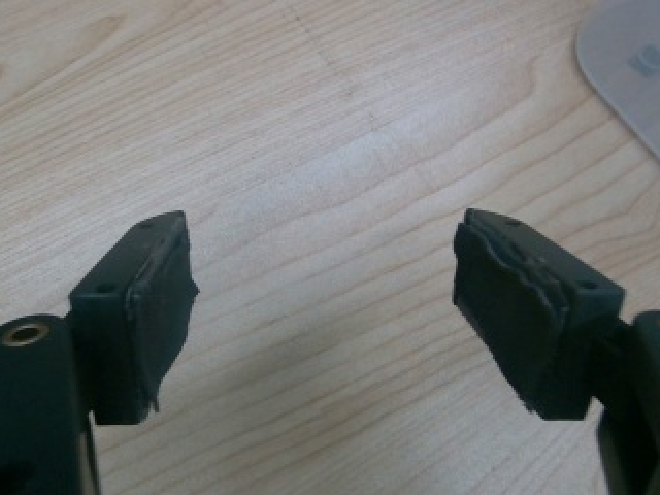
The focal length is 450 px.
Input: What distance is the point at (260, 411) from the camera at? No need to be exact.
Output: 13 cm
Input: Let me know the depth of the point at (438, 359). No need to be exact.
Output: 14 cm
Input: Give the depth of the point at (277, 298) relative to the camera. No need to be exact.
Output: 14 cm
